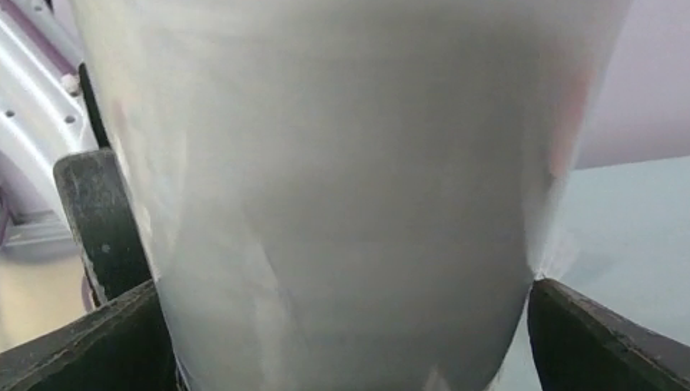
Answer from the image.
Please estimate how far the spot at pixel (662, 247) lies from the spot at pixel (457, 23). Measure in cm.
Answer: 63.2 centimeters.
Please estimate how far the spot at pixel (682, 262) lies from the spot at pixel (215, 141). Measure in cm.
Answer: 62.6 centimeters.
Please estimate how far the spot at pixel (203, 239) lies from the spot at pixel (611, 221). Measure in cm.
Answer: 64.5 centimeters.
How far away does the spot at pixel (682, 262) sit from the point where this was shot, in cm?
Answer: 59.1 centimeters.
Which is nearest the camera out of the spot at pixel (611, 221) and the spot at pixel (457, 23)?
Answer: The spot at pixel (457, 23).
Depth reading at the spot at pixel (215, 141), in cm?
Answer: 7.2 centimeters.
Compute the depth of the spot at pixel (203, 239) in camera coordinates. Measure in cm.
Answer: 8.3 centimeters.
